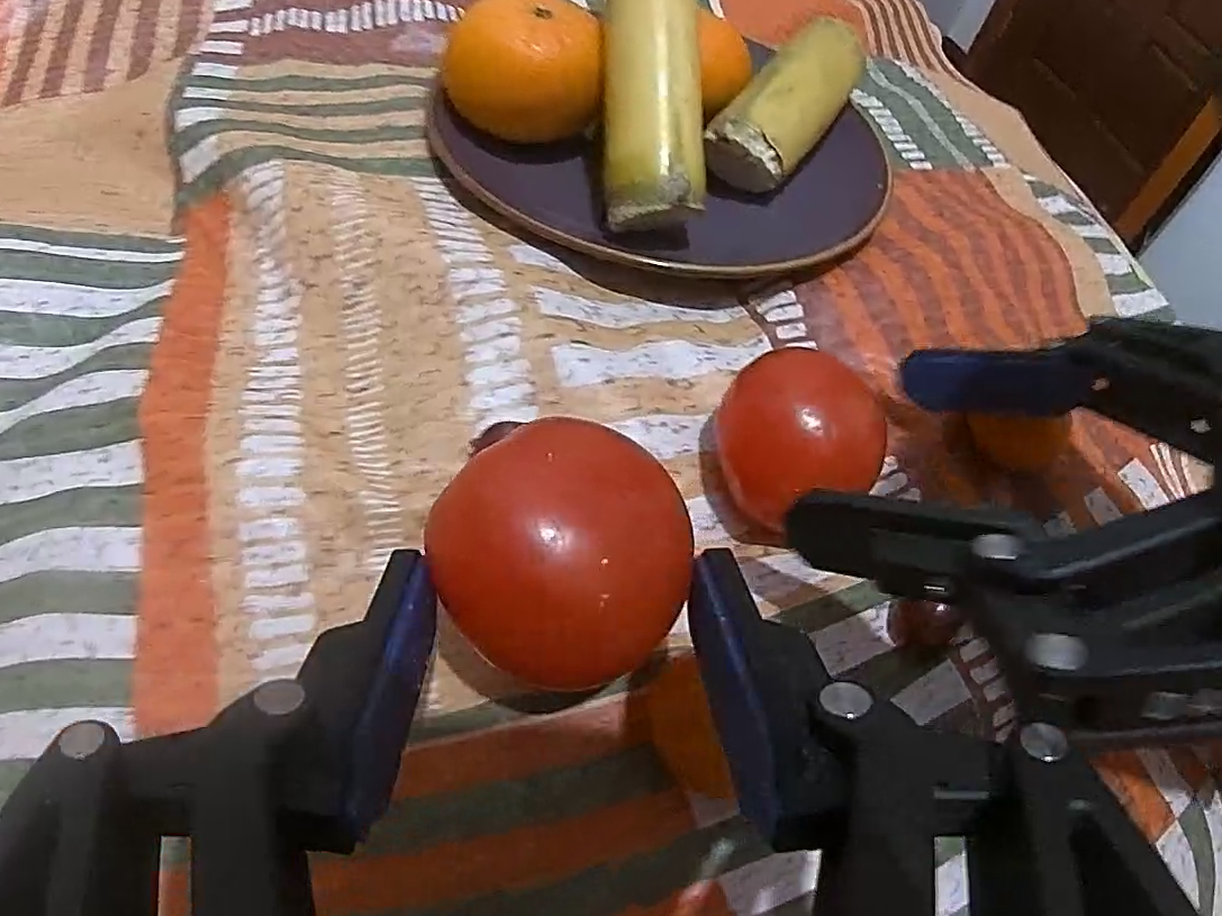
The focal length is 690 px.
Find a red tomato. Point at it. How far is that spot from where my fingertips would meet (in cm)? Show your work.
Where the fingertips would meet: pixel (566, 570), depth ≈ 13.1 cm
Red tomato: pixel (561, 541), depth ≈ 10.3 cm
Ahead = object depth - fingertip depth = 10.3 - 13.1 = -2.8 cm
Right of the fingertips ≈ -0.1 cm
Down from the fingertips ≈ -1.2 cm
Total distance = √(ahead² + right² + down²) = √((-2.8)² + (-0.1)² + (-1.2)²) = 3.0 cm
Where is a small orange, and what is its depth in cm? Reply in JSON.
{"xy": [523, 54], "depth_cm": 22.4}
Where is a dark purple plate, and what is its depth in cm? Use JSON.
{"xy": [830, 206], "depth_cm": 24.7}
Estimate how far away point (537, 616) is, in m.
0.101
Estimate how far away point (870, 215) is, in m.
0.237
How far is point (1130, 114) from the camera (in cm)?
130.3
